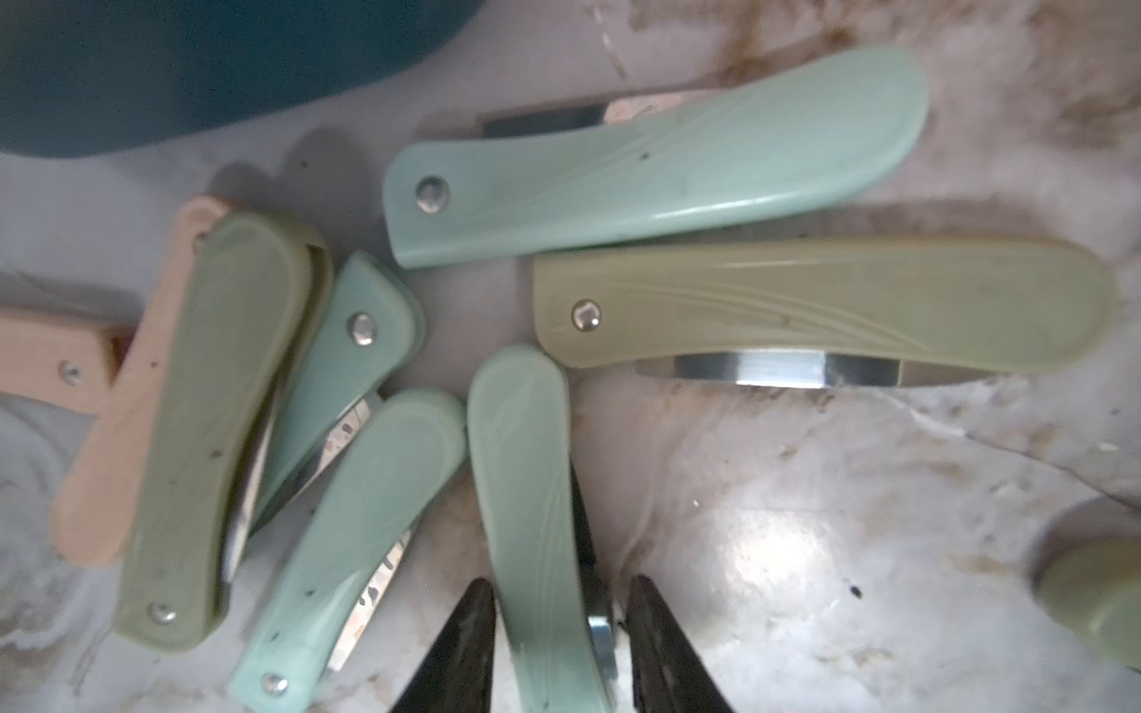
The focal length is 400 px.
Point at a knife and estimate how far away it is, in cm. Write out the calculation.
Pixel: (770, 150)
Edge pixels: (385, 222), (927, 110)
Apparent size = √((927 − 385)² + (222 − 110)²) = 553 px
Actual size ≈ 9.4 cm
Distance from the camera = focal length × actual size / apparent size = 400 × 9.4 / 553 = 6.8 cm
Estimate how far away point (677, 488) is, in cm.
8.8
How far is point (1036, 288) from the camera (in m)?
0.07
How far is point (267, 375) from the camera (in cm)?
7.8
